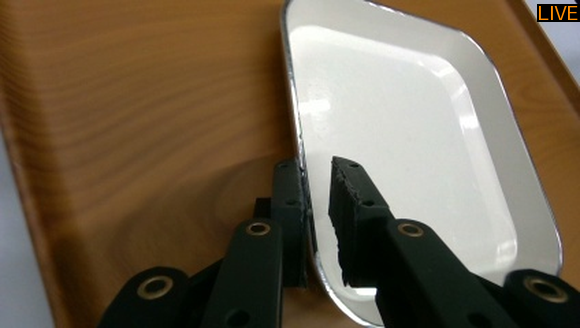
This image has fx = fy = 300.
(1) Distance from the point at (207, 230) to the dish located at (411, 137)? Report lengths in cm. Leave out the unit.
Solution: 12
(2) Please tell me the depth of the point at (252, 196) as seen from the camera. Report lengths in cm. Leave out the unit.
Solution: 12
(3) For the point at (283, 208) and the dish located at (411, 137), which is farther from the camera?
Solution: dish located at (411, 137)
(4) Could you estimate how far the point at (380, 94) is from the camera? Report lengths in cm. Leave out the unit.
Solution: 17
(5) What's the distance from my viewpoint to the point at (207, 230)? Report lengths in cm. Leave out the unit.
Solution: 11
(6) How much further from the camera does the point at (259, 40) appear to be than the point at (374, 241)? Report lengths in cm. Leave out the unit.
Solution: 7
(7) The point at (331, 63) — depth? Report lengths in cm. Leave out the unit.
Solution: 16
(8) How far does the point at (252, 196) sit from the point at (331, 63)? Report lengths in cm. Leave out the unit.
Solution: 9
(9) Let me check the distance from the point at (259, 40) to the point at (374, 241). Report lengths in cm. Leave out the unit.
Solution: 11
